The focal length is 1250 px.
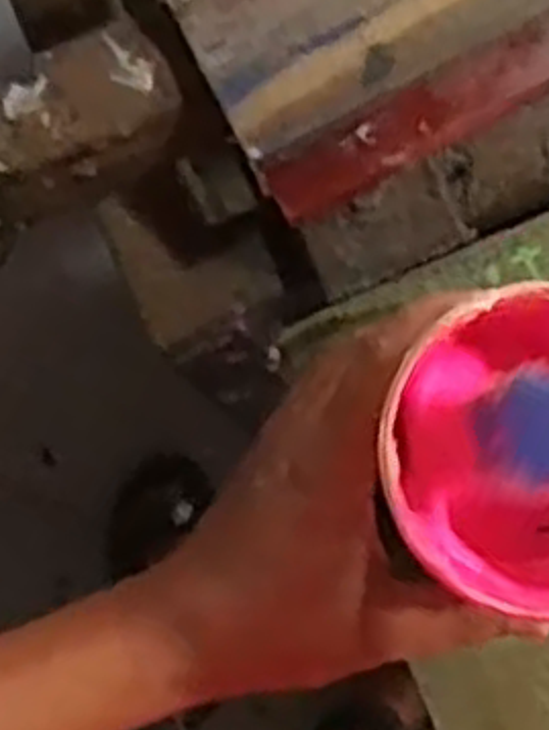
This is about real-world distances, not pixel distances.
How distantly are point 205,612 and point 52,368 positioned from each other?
1.016 metres

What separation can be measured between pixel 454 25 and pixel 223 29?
7.8 cm

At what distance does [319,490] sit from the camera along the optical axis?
399mm

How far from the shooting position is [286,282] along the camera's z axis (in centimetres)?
51.4

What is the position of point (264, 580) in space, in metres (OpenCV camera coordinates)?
(-0.002, 0.066, 0.404)

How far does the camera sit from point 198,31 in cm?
41.5

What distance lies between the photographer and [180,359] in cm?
54.2

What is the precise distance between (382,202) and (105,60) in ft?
0.384

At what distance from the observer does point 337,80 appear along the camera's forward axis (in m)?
0.409

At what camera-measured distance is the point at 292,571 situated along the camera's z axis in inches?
15.81

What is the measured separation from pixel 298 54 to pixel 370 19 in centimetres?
2.7

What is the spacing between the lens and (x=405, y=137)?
416mm

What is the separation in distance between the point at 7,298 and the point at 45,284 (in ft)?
0.150

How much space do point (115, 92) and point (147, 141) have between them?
2.4 centimetres

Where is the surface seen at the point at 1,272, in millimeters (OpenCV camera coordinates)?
(-297, -104, 1401)

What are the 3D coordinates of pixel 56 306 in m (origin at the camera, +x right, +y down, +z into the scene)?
(-0.236, -0.066, 1.396)

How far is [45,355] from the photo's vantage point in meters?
1.400

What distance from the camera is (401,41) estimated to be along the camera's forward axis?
0.409 m
